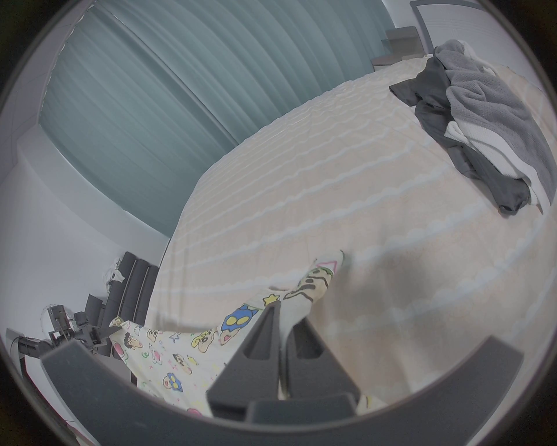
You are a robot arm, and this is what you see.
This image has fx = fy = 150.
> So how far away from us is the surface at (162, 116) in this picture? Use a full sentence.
The distance between the camera and the surface at (162, 116) comes out to 84.7 centimeters.
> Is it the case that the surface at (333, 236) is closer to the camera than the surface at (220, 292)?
Yes.
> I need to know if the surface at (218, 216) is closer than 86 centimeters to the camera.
Yes.
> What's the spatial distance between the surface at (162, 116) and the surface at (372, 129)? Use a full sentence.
The estimated distance from the surface at (372, 129) to the surface at (162, 116) is 142.3 centimeters.
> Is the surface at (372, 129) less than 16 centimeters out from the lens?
No.
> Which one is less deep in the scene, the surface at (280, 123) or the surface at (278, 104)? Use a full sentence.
Of the surface at (280, 123) and the surface at (278, 104), the camera is closer to the surface at (280, 123).
